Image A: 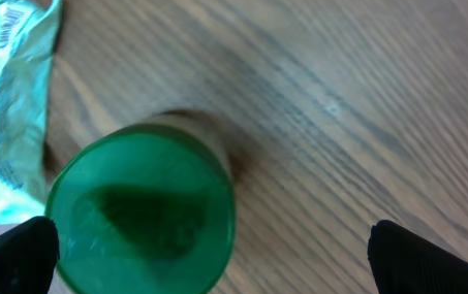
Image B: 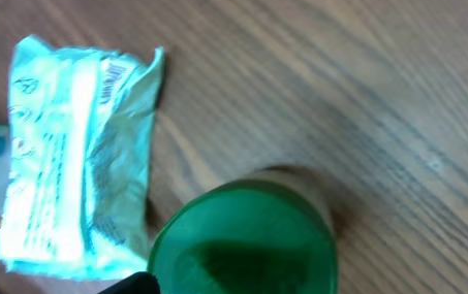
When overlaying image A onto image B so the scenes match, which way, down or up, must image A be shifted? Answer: down
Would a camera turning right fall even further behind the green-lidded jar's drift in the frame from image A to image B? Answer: no
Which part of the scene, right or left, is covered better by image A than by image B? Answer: right
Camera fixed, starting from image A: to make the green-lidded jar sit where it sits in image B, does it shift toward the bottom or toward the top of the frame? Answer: toward the bottom
